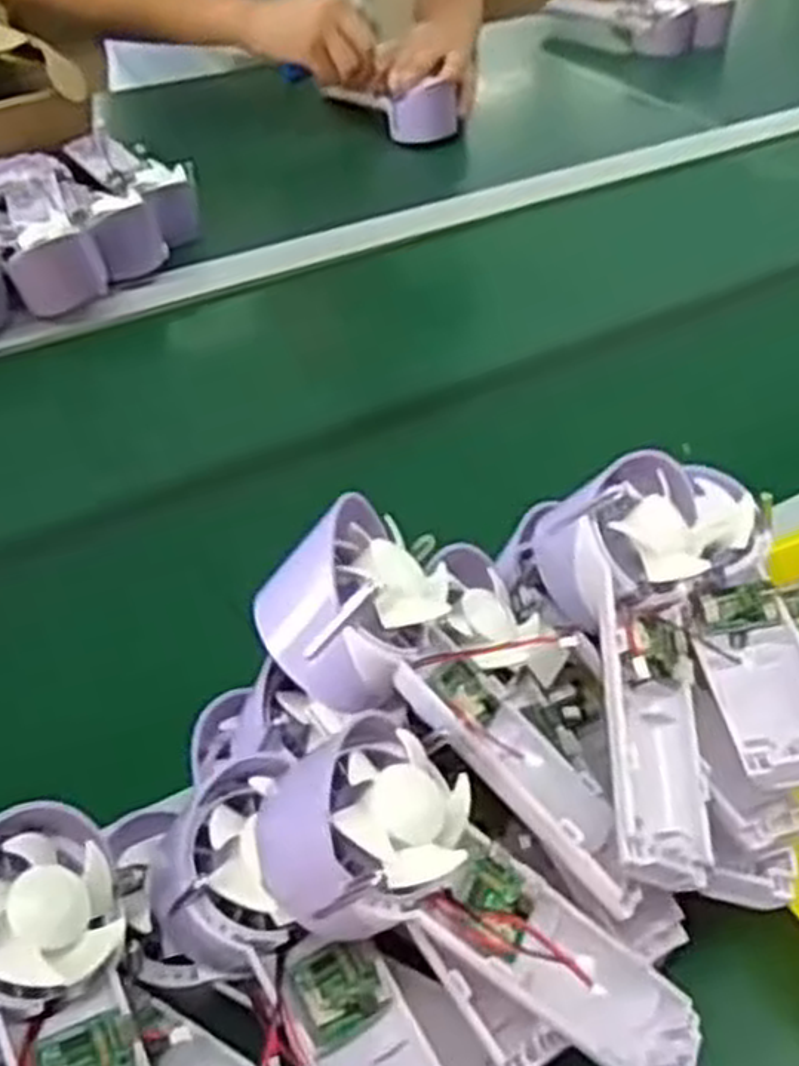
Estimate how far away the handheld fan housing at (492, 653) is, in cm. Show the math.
Endpoints: (253, 615), (640, 892)
Real size ≈ 17.7 cm
Size in pixels = sqrt((640 - 253)^2 + (892 - 615)^2) = 476 px
Focal length ≈ 1100 px
Distance = focal length * real size / size in pixels = 1100 * 17.7 / 476 = 40.9 cm
